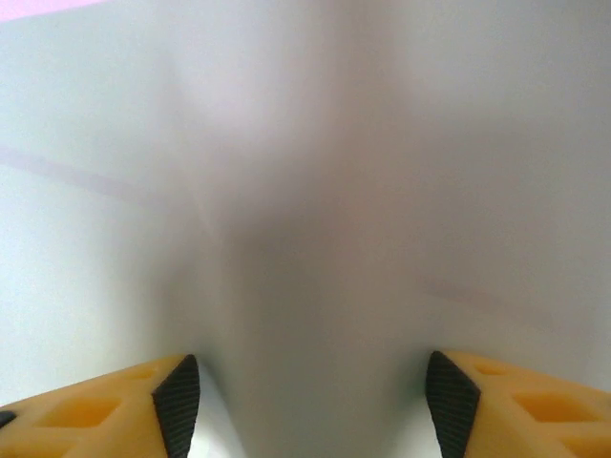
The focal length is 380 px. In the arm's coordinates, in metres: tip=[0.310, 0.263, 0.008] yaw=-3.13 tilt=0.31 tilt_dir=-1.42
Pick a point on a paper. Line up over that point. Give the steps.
Paper: at (315, 190)
Spot straight below the gripper: (313, 370)
Gap right in the picture ~ 0.002 m
Gap up in the picture ~ 0.045 m
Picture right, in the arm's axes = (cos(yaw), sin(yaw)) = (cos(-3.13), sin(-3.13)) = (-1.000, -0.012)
Picture up, in the arm's axes = (-sin(yaw), cos(yaw)) = (0.012, -1.000)
Move = gap right * picture right + gap up * picture up = 0.002 * (-1.000, -0.012) + 0.045 * (0.012, -1.000) = (-0.001, -0.045) m
New position = tip + move = (0.310, 0.263) + (-0.001, -0.045) = (0.309, 0.218) m
Length of the move = sqrt((-0.001)**2 + (-0.045)**2) = 0.045 m
Lined up before moving (within 0.02 m)? 0.045 >= 0.02, so no
